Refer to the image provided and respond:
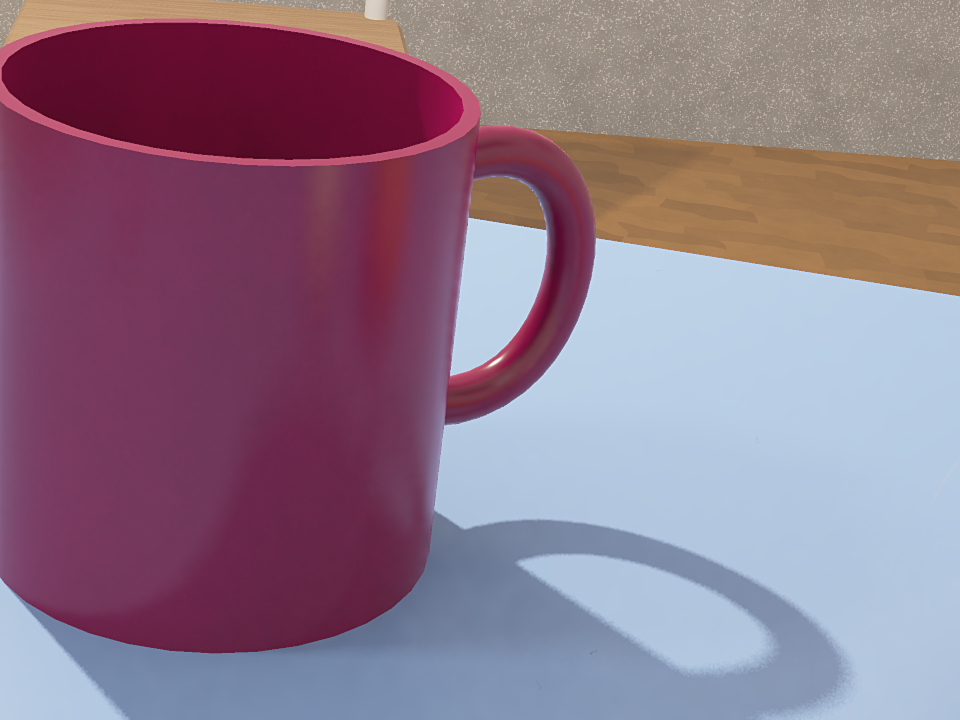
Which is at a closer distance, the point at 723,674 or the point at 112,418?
the point at 112,418

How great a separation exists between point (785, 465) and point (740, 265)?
0.124 meters

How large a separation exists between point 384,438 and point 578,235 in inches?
2.78

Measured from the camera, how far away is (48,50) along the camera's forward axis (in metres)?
0.329

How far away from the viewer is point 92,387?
0.968 ft

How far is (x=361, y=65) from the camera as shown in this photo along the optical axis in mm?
348

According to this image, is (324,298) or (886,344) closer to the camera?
(324,298)

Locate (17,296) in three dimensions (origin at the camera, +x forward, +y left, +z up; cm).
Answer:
(29.9, 7.7, 1.1)

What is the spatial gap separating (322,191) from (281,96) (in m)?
0.080

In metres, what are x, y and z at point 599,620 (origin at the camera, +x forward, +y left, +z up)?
(0.337, -0.022, -0.049)

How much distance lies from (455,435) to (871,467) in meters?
0.095

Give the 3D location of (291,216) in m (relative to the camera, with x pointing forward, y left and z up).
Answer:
(0.282, 0.029, 0.022)

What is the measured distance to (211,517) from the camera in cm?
30.2

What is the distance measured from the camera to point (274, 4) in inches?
128.06

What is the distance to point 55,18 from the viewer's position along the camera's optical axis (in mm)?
2013

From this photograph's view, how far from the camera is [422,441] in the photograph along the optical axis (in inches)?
12.73

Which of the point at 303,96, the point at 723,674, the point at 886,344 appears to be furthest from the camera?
the point at 886,344

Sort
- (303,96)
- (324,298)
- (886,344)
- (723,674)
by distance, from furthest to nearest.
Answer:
1. (886,344)
2. (303,96)
3. (723,674)
4. (324,298)

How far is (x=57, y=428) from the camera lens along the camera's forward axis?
0.302m

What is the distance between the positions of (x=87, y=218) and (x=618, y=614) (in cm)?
12.5

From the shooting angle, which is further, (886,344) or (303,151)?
(886,344)

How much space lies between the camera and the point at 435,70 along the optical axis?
0.337 metres

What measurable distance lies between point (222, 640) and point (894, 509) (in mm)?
157
